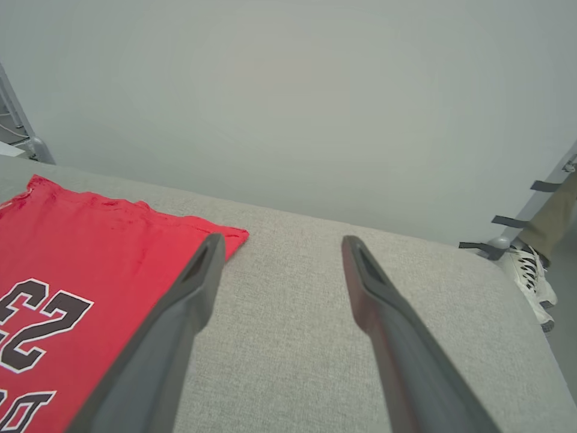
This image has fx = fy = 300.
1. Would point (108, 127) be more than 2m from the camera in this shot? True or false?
False
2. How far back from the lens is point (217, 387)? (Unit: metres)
About 0.25m
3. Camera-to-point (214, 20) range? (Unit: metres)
About 0.48m
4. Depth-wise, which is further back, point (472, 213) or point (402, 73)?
Point (472, 213)
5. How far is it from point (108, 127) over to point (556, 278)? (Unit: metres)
About 1.41m
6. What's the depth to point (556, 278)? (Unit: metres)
About 0.99m
